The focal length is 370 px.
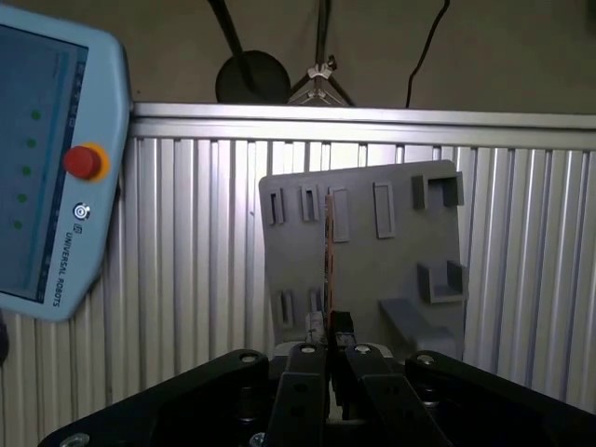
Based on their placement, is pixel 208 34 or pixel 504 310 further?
pixel 208 34

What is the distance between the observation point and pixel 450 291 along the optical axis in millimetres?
374

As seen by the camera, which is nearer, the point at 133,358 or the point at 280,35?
the point at 133,358

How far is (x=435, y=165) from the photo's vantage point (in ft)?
1.264

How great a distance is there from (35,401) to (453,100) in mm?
1202

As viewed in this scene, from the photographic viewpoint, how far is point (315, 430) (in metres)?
0.074

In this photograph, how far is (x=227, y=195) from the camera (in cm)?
39.6

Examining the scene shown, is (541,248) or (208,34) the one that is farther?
(208,34)

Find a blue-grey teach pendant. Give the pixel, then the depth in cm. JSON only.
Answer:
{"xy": [47, 158], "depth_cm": 36.0}

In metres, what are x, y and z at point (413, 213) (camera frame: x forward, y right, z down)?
(0.388, 0.122, -0.015)

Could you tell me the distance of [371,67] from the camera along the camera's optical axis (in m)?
1.117

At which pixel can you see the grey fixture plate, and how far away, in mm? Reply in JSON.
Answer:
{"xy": [391, 252], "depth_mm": 392}

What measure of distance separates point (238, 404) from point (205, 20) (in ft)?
4.104

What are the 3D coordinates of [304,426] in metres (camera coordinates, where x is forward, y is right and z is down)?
(0.075, 0.001, 0.041)

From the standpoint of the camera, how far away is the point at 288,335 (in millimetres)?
399

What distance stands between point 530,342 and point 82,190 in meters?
0.500

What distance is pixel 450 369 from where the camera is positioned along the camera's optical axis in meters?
0.111

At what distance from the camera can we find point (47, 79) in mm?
350

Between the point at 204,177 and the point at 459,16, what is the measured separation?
42.78 inches
